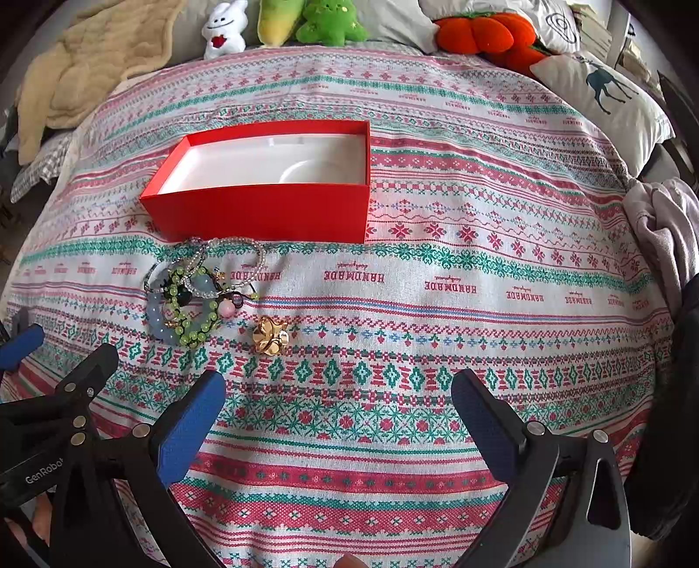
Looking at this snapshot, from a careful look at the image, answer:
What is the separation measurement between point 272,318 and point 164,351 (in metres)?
0.09

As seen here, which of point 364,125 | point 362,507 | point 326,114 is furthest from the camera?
point 326,114

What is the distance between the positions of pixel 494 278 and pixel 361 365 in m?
0.13

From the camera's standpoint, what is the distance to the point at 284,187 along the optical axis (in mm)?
157

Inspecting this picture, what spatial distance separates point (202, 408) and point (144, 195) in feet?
0.60

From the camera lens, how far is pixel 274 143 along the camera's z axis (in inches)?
8.17

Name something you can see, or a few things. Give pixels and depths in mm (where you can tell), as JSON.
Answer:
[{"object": "red box", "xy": [271, 214], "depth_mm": 180}, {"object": "beige blanket", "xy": [91, 65]}, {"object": "deer pillow", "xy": [607, 91]}, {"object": "patterned cloth", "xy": [437, 279], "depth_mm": 189}]

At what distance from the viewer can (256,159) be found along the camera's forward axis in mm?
203

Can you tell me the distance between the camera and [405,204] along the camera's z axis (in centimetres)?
22.6

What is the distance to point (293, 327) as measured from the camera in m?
0.18

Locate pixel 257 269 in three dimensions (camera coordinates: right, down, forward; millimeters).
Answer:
(-63, -19, 192)

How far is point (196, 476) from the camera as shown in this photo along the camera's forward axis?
12.0 centimetres

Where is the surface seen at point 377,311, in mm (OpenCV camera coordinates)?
(24, 11, 179)

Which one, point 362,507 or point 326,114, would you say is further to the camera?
point 326,114

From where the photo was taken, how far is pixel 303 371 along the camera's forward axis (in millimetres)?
161

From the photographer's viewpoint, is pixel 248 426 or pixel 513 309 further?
pixel 513 309

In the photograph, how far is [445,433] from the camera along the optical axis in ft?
0.44

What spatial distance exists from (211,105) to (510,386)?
51.3 cm
